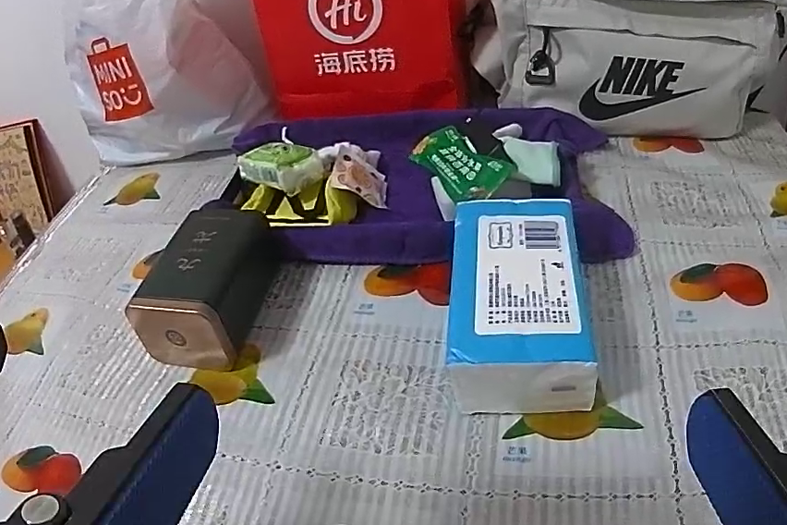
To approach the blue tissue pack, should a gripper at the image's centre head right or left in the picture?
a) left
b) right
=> b
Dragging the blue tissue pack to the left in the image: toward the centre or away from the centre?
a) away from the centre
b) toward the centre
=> b
